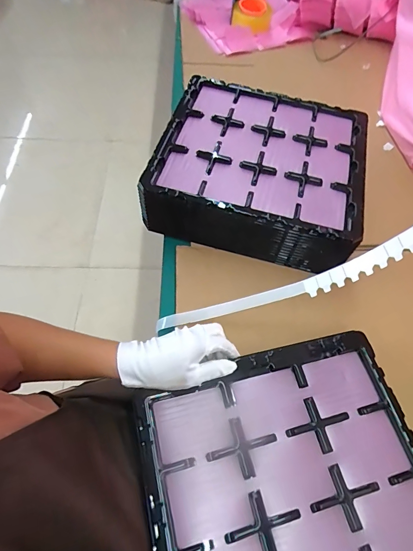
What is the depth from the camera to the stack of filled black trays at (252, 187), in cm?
66.4
